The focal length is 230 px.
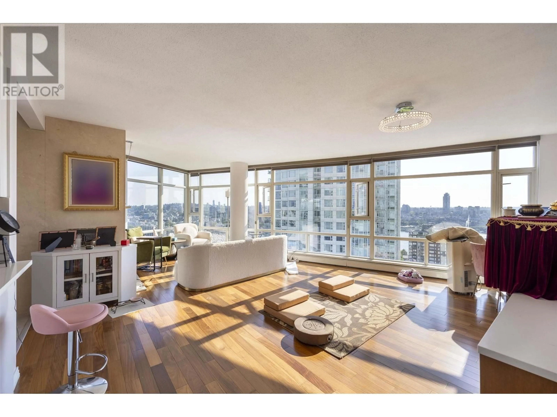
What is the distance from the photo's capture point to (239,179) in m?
6.40

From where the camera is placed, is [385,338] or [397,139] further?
[397,139]

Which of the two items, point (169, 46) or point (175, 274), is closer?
point (169, 46)

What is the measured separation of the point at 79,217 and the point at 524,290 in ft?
16.9

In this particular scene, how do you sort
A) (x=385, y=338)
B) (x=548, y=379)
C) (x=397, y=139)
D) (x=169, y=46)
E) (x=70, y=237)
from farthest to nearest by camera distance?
(x=397, y=139) → (x=70, y=237) → (x=385, y=338) → (x=169, y=46) → (x=548, y=379)

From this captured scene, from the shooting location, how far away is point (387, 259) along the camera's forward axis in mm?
5348

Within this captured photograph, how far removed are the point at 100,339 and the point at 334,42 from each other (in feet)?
11.7

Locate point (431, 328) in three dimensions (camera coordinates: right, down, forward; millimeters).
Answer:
(1817, 1427, 2738)

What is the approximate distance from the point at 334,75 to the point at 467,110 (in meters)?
1.98

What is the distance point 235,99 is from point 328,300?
10.2 feet

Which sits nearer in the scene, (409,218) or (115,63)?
(115,63)

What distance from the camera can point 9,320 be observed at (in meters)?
1.73

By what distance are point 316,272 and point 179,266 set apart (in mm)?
2843

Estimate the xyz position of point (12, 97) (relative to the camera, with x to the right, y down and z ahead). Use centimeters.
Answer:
(-236, -98, 204)

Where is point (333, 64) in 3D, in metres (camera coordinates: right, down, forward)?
(0.46, -1.20, 1.92)

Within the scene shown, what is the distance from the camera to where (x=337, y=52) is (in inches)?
69.4

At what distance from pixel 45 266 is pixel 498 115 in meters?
6.01

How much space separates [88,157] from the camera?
3406 millimetres

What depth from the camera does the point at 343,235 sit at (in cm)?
592

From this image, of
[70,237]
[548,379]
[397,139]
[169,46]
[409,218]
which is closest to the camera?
[548,379]

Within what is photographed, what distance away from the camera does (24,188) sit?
2973 mm

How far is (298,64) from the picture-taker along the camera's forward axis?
192 centimetres

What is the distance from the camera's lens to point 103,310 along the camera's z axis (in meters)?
1.79
